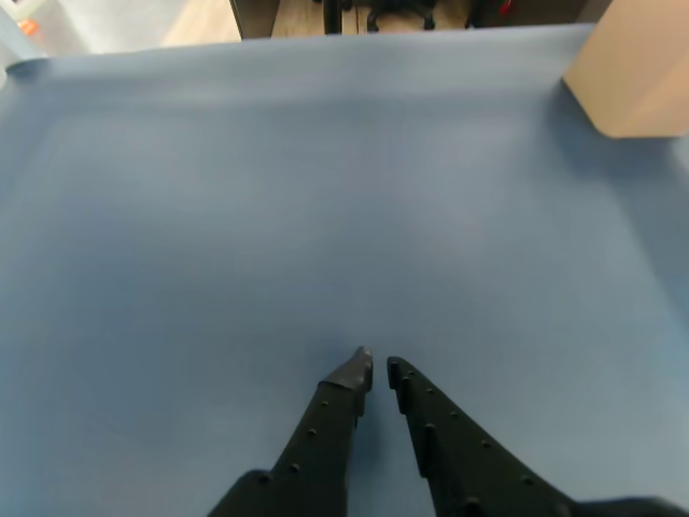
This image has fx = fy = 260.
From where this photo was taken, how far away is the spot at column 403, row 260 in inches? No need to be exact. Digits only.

6

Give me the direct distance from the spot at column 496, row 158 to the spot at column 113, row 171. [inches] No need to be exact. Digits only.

11

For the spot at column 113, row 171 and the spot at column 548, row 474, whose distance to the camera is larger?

spot at column 113, row 171

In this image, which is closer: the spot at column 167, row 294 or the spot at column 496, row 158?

spot at column 167, row 294

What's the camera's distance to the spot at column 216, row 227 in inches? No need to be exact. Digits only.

7

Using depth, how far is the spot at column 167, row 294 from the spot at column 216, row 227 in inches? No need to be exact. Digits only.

2

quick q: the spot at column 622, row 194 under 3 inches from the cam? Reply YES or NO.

NO

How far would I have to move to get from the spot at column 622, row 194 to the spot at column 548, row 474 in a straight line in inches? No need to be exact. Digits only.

7

